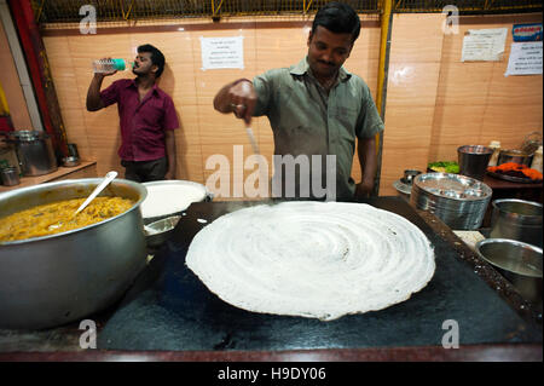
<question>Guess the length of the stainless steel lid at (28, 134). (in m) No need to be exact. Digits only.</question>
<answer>0.3</answer>
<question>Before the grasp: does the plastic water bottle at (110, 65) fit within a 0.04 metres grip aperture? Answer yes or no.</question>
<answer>No.</answer>
